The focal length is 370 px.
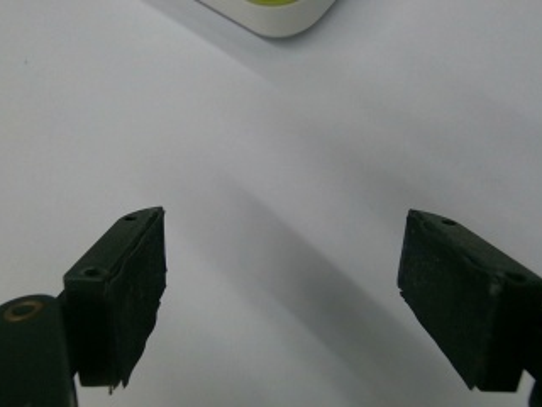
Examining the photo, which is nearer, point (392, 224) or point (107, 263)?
point (107, 263)

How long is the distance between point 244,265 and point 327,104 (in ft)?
0.26

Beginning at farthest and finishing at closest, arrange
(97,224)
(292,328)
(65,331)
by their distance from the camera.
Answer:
(97,224) → (292,328) → (65,331)

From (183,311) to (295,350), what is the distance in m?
0.05

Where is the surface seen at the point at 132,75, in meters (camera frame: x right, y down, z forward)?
(-0.071, -0.066, 0.184)

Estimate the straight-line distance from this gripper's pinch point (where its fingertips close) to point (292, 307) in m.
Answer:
0.05

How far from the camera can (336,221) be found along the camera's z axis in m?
0.15

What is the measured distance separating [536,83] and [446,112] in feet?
0.12

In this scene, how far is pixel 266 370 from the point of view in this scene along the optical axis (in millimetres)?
140

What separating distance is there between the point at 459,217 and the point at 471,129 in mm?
37

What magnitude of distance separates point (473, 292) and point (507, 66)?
0.413 ft

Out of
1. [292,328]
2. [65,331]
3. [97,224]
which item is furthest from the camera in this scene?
[97,224]

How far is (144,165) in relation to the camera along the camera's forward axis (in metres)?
0.17

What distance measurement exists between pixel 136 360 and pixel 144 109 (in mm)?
134

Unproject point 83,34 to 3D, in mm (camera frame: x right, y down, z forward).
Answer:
(-104, -93, 196)

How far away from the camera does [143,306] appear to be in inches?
3.10

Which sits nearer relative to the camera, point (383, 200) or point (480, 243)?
point (480, 243)

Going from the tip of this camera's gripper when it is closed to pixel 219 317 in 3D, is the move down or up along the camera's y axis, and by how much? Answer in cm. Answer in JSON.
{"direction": "down", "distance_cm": 3.8}

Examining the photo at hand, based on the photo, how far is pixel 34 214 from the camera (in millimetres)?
171

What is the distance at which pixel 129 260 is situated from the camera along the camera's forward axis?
0.07m

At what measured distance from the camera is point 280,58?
0.571 feet

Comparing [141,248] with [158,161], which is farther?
[158,161]

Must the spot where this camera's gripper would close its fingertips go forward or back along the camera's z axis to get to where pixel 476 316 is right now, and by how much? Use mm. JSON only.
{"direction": "back", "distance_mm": 39}

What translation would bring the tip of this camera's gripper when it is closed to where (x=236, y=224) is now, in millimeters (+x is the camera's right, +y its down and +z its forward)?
(-16, 0, 44)

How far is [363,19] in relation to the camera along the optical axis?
6.83 inches

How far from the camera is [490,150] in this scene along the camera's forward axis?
15.0cm

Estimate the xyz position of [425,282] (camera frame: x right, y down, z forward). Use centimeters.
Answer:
(3.7, 1.9, 9.0)
